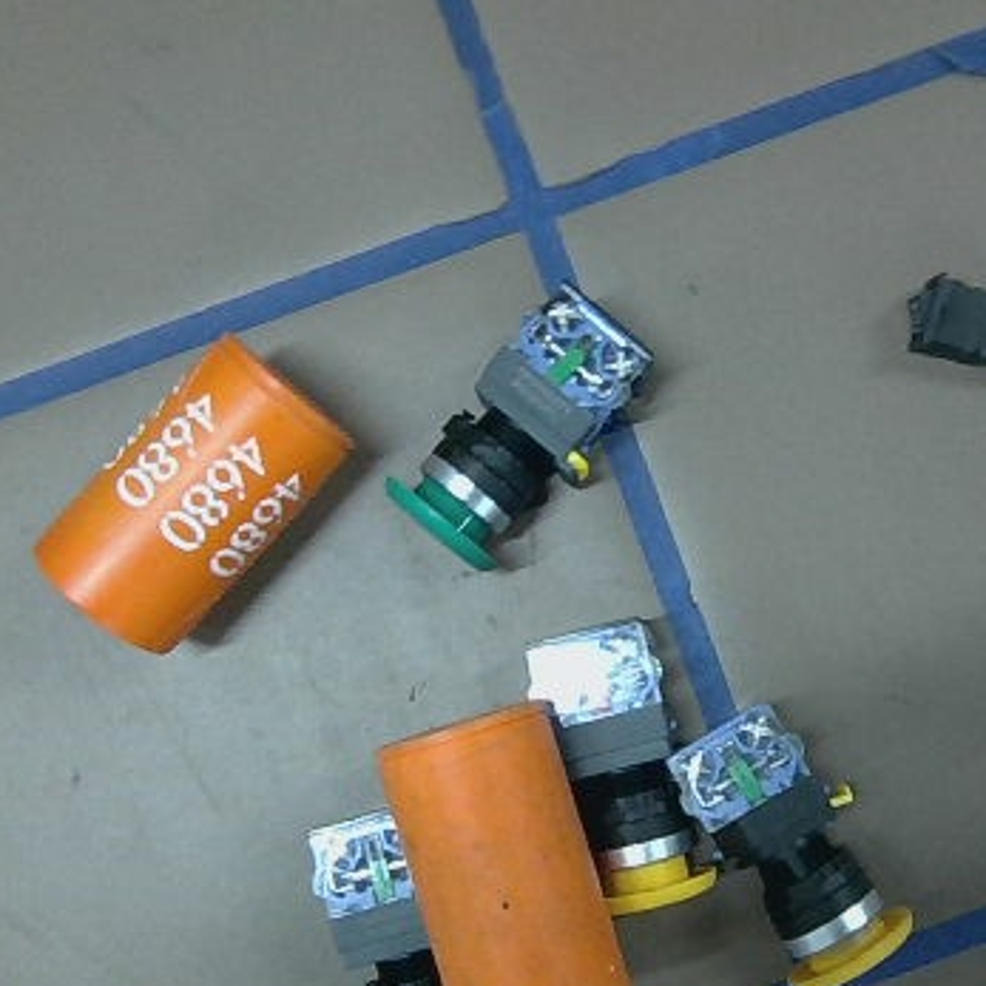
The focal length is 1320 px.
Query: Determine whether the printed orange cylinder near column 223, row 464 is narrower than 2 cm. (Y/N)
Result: N
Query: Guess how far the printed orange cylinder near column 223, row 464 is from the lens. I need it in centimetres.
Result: 34.3
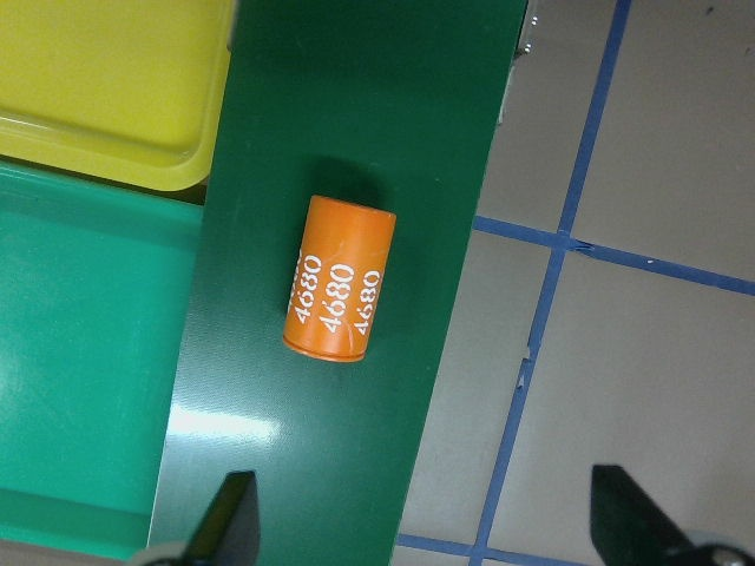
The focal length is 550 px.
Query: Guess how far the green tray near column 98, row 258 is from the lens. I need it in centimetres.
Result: 37.0
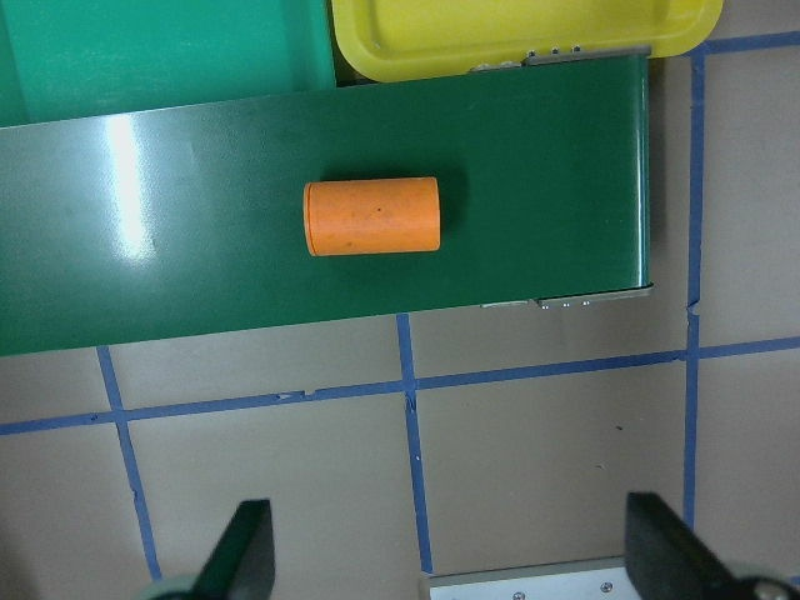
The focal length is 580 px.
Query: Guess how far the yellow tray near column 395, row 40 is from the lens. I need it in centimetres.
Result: 42.0
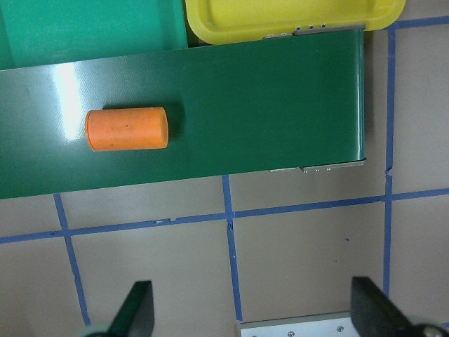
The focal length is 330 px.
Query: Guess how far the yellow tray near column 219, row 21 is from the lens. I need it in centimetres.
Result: 41.8
